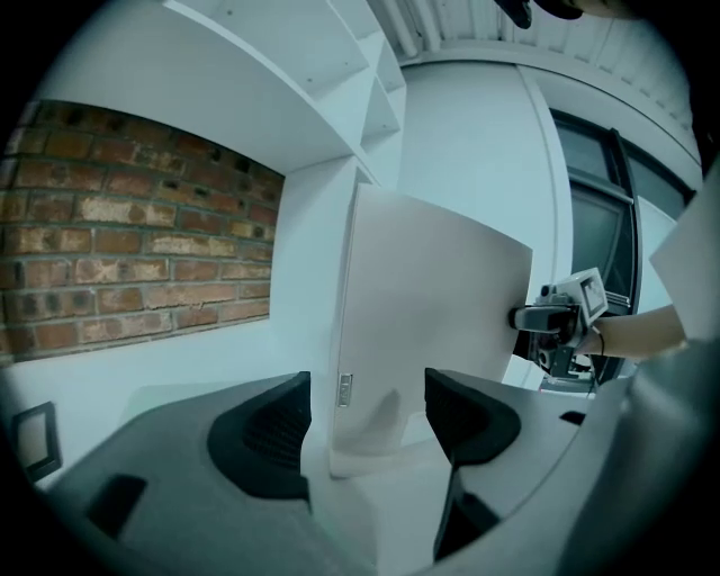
Q: Of the two, the surface at (341, 137) and the surface at (222, 224), which is closest to the camera?
A: surface at (341, 137)
Q: Can you tell if the surface at (288, 235) is closer to the camera than the surface at (432, 395)? True or false?
A: False
Q: What is the distance between the camera and the surface at (302, 381) in cm? Round it. Digits only.
A: 8
Q: What's the z-distance of the surface at (376, 165) from the camera in cm? Round it. Digits only.
A: 57
Q: distance from the surface at (291, 322) to the surface at (222, 224) in cm? Round it. Digits only.
A: 32
Q: Can you measure the surface at (302, 381) to the surface at (341, 137) in cm? Round it. Digits only.
A: 38
